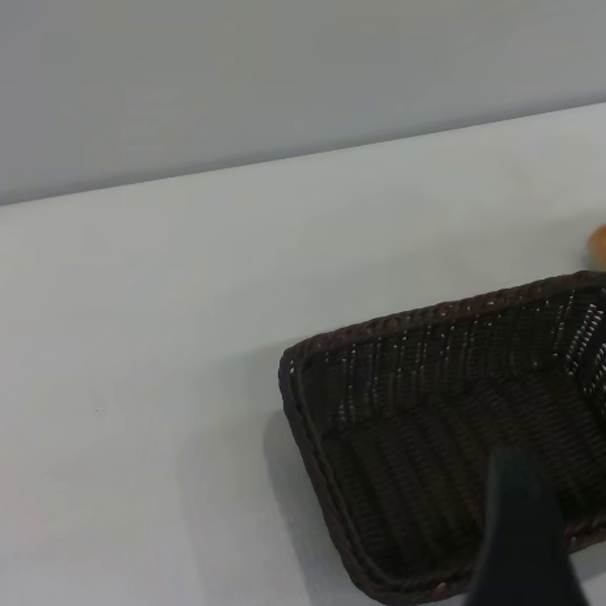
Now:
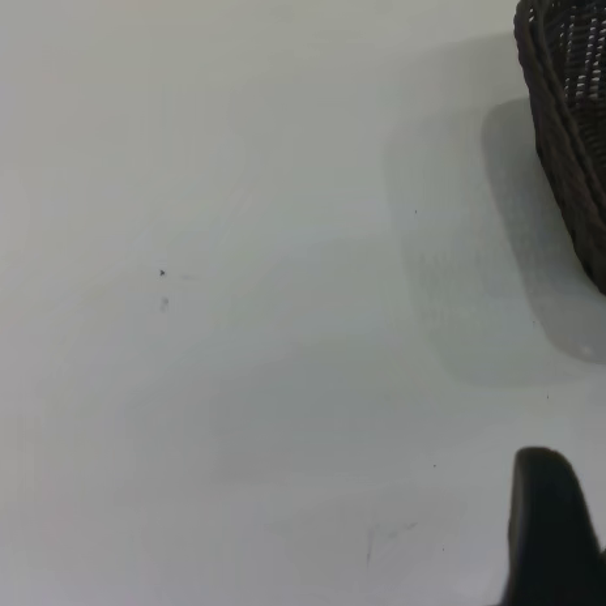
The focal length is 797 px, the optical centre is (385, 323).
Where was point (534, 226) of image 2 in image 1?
[311, 526]
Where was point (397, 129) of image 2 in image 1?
[188, 442]
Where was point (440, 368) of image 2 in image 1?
out of view
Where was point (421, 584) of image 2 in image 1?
out of view
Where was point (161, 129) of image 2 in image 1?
out of view
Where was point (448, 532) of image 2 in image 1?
out of view
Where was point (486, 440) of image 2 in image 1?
out of view
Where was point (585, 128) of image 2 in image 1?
[348, 434]
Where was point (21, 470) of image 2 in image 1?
out of view
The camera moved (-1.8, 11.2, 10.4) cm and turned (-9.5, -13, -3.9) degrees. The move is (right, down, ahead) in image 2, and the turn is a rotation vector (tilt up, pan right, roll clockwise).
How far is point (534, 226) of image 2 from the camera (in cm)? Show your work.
In image 1: (311, 526)
Lens distortion: small
Without the rotation = (311, 526) rotated by (9.5, 13, 3.9) degrees = (484, 391)
Parallax in y = 391 - 226 = 165 px
Pixels from centre = 391 - 323 = 68 px
Depth = (focal length · move down - pixels from centre · move ahead) / parallax = (797 · 11.2 - 68 · 10.4) / 165 = (8926.4 - 707.2) / 165 = 8219.2 / 165 = 49.8 cm
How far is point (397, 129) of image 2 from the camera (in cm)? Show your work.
In image 1: (188, 442)
Lens distortion: small
Without the rotation = (188, 442) rotated by (9.5, 13, 3.9) degrees = (371, 300)
Parallax in y = 300 - 129 = 171 px
Pixels from centre = 300 - 323 = -23 px
Depth = (focal length · move down - pixels from centre · move ahead) / parallax = (797 · 11.2 - (-23) · 10.4) / 171 = (8926.4 - (-239.2)) / 171 = 9165.6 / 171 = 53.6 cm
